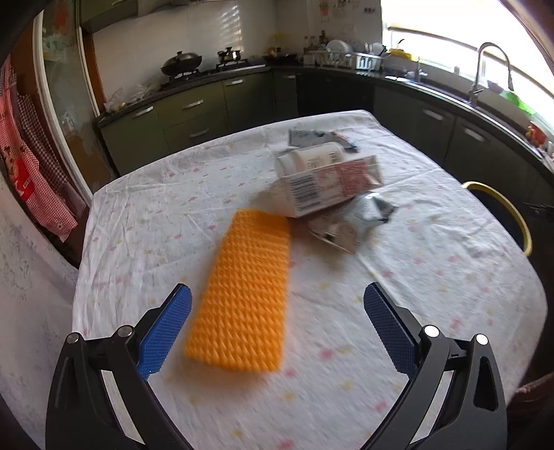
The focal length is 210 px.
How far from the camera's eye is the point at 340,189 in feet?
0.632

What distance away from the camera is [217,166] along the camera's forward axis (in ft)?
1.076

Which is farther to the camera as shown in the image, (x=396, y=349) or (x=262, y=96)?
(x=262, y=96)

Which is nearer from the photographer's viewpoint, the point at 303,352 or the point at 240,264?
the point at 303,352

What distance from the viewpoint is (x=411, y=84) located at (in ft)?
2.144

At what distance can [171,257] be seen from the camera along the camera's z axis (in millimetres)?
205

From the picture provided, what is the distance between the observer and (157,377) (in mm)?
120

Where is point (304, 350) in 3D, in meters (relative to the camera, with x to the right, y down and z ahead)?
(0.021, 0.089, 0.136)

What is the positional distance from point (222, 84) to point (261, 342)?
152.0 cm

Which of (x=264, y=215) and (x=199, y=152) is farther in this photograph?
(x=199, y=152)

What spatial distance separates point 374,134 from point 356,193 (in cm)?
28.1

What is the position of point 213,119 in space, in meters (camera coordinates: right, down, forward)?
(-0.427, -0.751, 1.294)

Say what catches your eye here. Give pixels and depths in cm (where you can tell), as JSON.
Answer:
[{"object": "tablecloth", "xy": [139, 225], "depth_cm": 24.5}, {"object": "orange mat", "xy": [242, 294], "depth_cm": 14.4}, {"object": "window", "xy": [467, 45]}]

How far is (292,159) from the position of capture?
0.239m

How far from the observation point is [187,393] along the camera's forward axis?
0.114 metres

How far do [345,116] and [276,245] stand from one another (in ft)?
1.248

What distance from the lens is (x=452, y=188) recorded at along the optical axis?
0.821ft

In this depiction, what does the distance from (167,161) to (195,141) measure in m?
1.184
